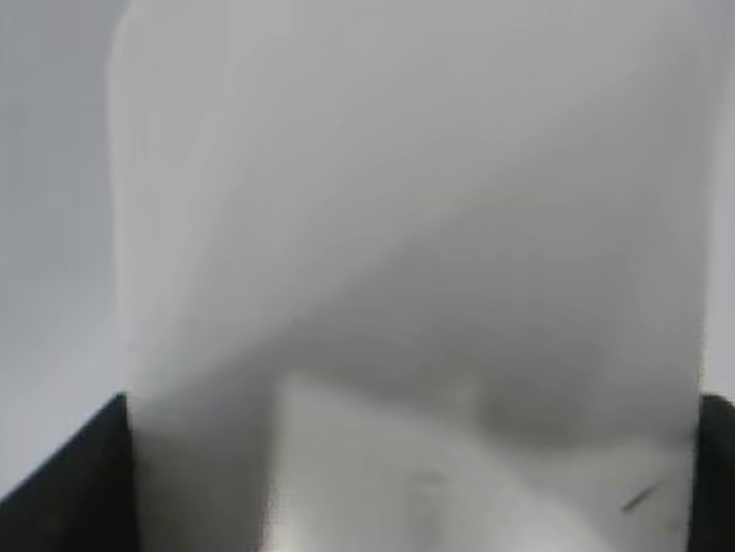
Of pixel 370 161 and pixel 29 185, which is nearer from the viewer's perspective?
pixel 370 161

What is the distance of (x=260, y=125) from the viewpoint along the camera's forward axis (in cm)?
10.1

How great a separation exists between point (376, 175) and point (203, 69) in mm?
20

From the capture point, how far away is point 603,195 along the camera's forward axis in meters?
0.102

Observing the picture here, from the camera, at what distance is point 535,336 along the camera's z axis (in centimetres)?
10.5

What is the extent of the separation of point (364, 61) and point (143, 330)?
0.037 m

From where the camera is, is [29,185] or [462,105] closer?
[462,105]

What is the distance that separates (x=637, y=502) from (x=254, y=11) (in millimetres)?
67

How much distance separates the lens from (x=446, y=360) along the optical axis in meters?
0.106

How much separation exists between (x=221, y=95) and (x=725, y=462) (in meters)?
0.062

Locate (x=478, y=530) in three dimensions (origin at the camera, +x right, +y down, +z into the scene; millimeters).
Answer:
(12, 28, 109)

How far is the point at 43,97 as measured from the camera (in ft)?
0.769

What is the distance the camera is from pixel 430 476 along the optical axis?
10.8cm

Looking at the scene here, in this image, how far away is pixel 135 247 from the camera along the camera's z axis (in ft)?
0.346

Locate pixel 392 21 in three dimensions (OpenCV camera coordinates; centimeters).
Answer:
(0.3, -2.6, 9.9)

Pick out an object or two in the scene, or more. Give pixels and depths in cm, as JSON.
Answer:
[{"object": "white block", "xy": [406, 308], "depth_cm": 10.5}]

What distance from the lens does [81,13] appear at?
8.99 inches
